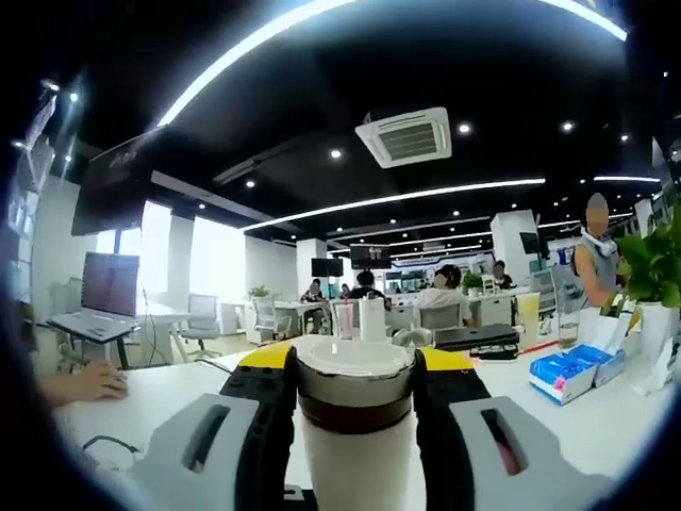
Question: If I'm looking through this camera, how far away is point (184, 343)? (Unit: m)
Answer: Close to 2.183 m.

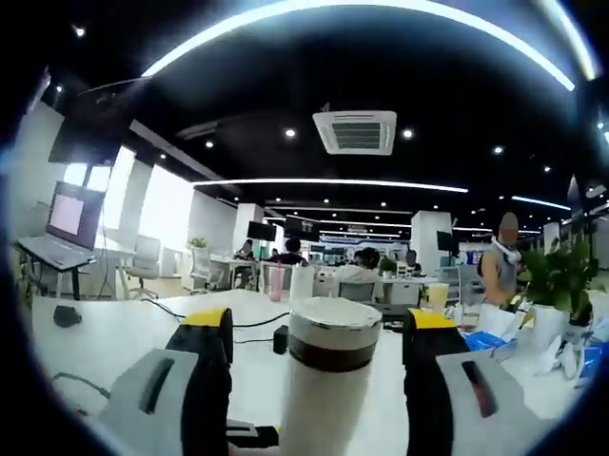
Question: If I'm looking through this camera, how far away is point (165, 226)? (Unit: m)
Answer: Close to 3.789 m.

